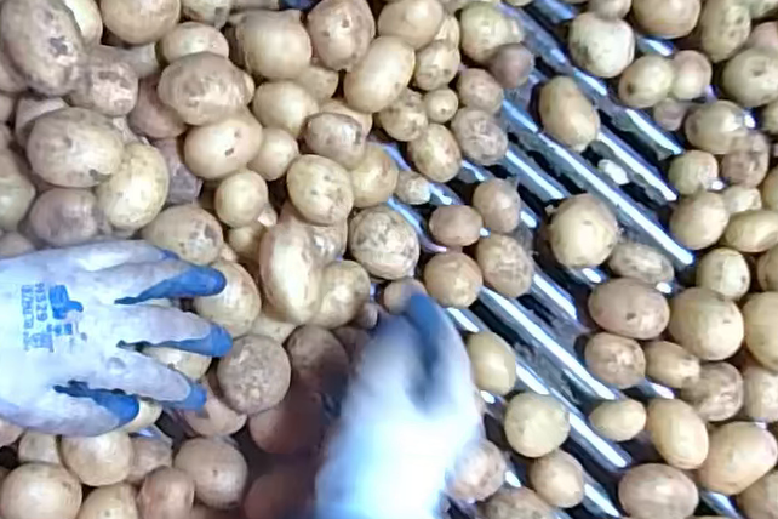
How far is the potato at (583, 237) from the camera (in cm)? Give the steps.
Opposite edges: (583, 193), (583, 271)
True size ≈ 5.7 cm
Size in pixels = 271 - 193 = 78 px
Focal length ≈ 790 px
Distance from the camera = focal length × true size / size in pixels = 790 × 5.7 / 78 = 57.7 cm
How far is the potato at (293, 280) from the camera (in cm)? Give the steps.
Opposite edges: (288, 219), (292, 328)
True size ≈ 7.1 cm
Size in pixels = √((292 - 288)² + (328 - 219)²) = 109 px
Distance from the camera = focal length × true size / size in pixels = 790 × 7.1 / 109 = 51.5 cm
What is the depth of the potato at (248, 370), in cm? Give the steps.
Opposite edges: (253, 333), (253, 416)
True size ≈ 5.4 cm
Size in pixels = 416 - 333 = 83 px
Distance from the camera = focal length × true size / size in pixels = 790 × 5.4 / 83 = 51.4 cm
